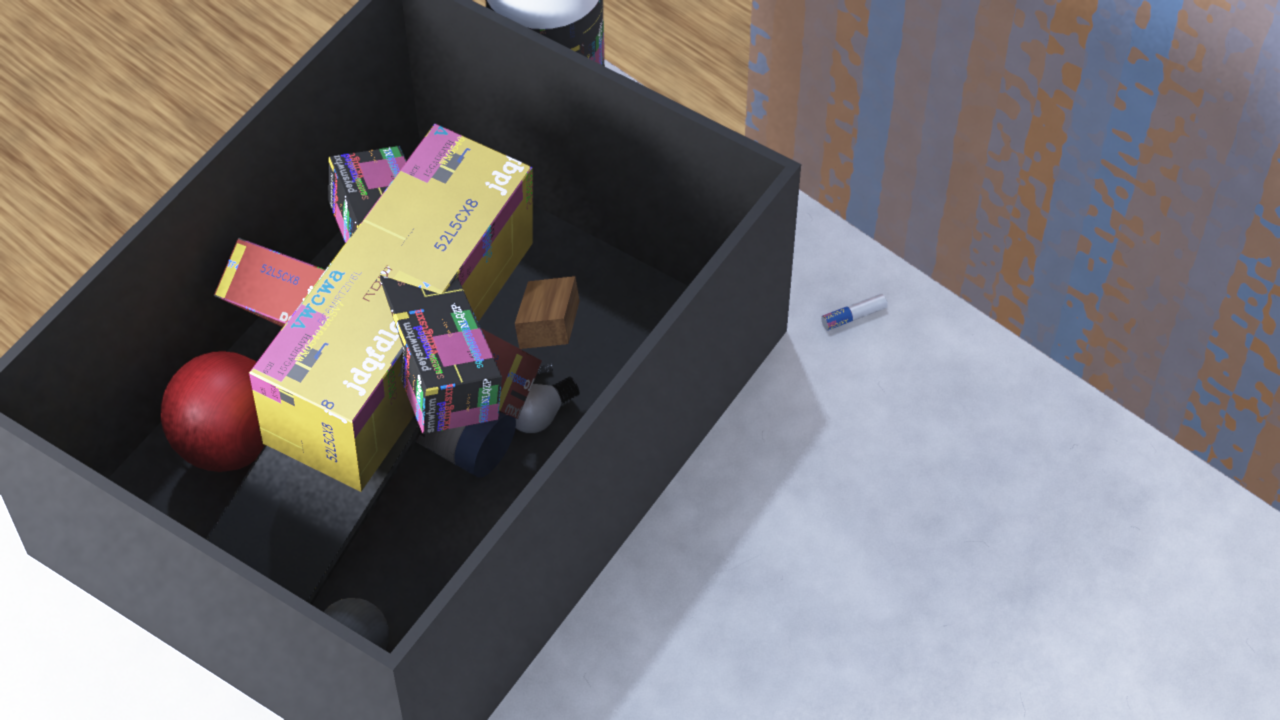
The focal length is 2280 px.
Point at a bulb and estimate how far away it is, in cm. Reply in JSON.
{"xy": [545, 404], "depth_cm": 142.4}
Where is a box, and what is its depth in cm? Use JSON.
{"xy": [347, 319], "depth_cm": 129.1}
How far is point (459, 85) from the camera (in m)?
1.495
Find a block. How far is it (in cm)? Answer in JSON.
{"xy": [547, 312], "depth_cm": 135.5}
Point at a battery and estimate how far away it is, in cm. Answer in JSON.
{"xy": [854, 311], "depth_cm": 148.9}
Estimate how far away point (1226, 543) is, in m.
1.400
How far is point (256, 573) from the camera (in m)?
1.195
